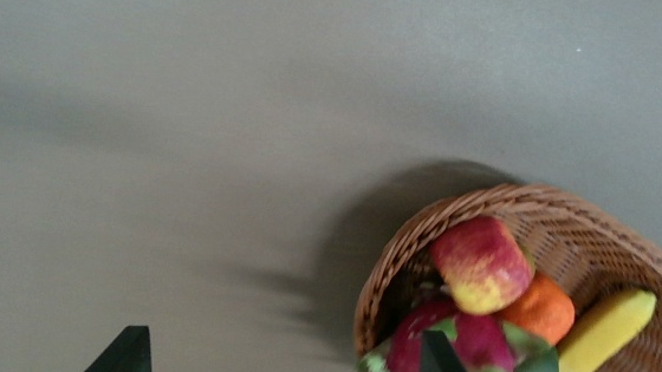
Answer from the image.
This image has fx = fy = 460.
To keep a tool well away from the banana, on which side of the apple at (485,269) should it wait, right or left in the image?
Answer: Left
If you stood facing the lens, would the banana be on your right compared to the apple?
Answer: No
